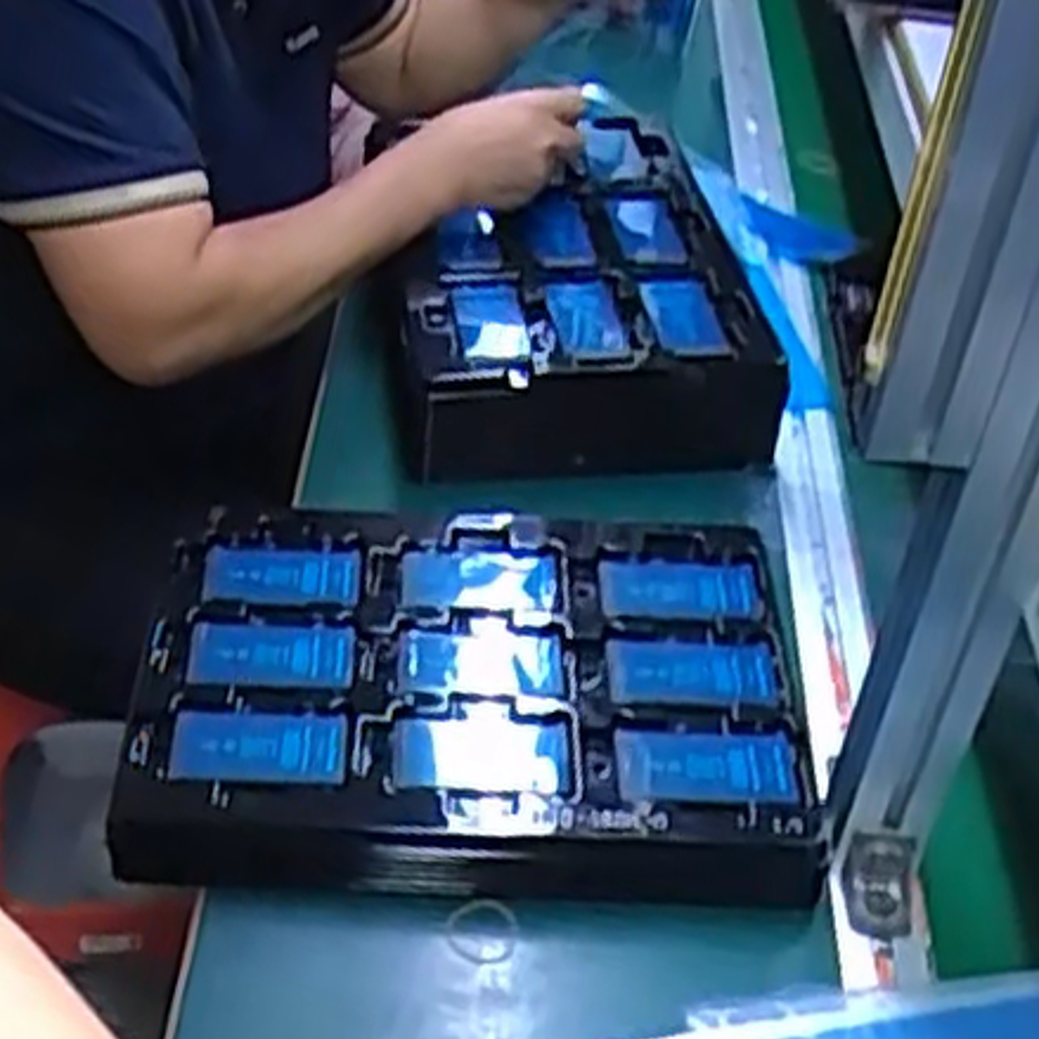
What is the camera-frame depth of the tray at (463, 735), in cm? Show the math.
Edges: (132, 694), (803, 717)
Actual span parallel to the image plane ≈ 35.4 cm
Span in the image = √((803 - 132)² + (717 - 694)²) = 671 px
Focal length ≈ 1560 px
Depth = focal length · actual span / span in the image = 1560 · 35.4 / 671 = 82.3 cm
